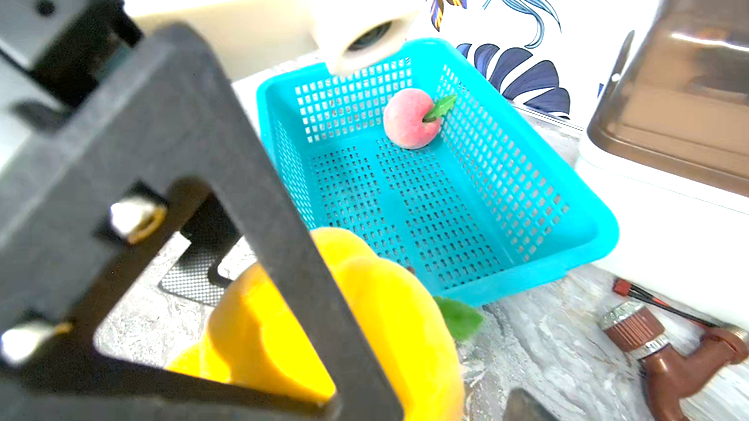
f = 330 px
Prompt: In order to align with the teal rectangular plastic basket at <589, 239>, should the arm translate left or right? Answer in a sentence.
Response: Relative to my fingers, the teal rectangular plastic basket at <589, 239> is on my right.

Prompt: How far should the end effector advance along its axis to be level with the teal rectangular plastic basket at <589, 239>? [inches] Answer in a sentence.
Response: Moving straight along its axis, the tool tip reaches the level of the teal rectangular plastic basket at <589, 239> after 6.3 inches.

